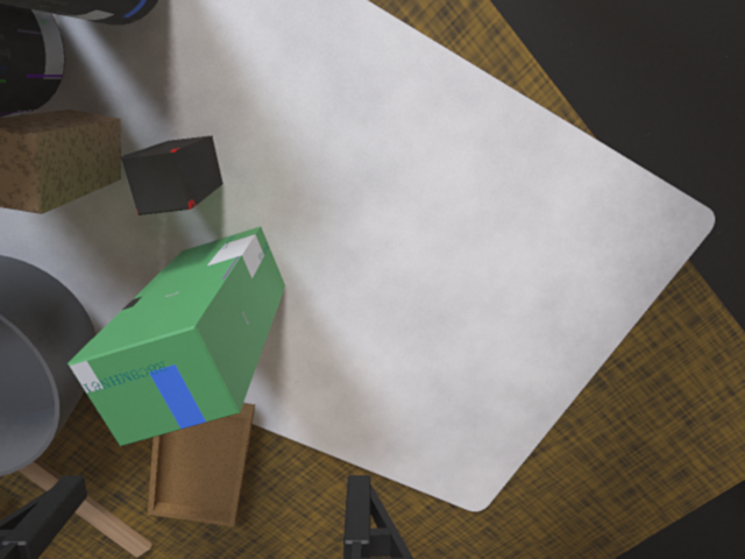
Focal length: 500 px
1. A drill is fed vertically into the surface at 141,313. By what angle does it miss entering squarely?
90 deg
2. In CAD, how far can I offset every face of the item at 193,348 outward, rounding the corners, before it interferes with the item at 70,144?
48 mm
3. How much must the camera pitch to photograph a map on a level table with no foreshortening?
22 deg
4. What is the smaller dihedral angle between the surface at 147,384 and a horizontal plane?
0 deg
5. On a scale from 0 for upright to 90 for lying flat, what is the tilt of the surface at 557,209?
90 deg
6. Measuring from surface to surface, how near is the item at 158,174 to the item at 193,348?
28 mm
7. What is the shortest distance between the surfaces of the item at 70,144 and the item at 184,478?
132 mm
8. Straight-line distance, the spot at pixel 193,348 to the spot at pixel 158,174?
84 mm
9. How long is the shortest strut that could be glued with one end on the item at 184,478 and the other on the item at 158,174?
131 mm
